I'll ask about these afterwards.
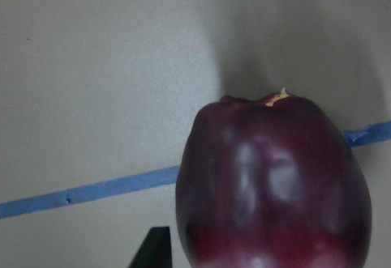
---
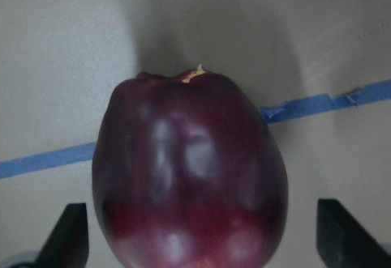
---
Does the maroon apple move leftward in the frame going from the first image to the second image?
yes
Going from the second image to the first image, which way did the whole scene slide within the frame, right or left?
right
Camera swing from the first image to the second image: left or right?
right
